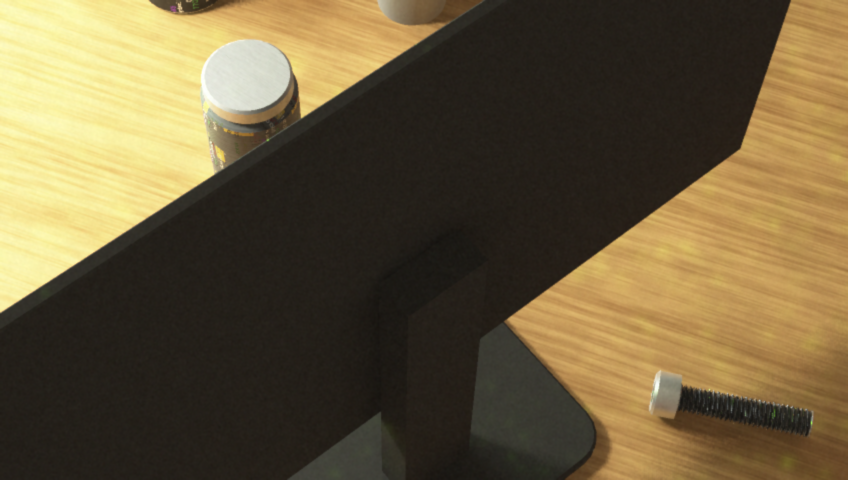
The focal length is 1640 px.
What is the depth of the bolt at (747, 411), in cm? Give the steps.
Real size ~ 11.0 cm
Edge pixels: (652, 392), (812, 424)
Size in pixels = sqrt((812 - 652)**2 + (424 - 392)**2) = 163 px
Depth = focal length * real size / size in pixels = 1640 * 11.0 / 163 = 110.7 cm
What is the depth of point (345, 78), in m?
1.274
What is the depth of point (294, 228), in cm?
76.1
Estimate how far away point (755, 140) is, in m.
1.252
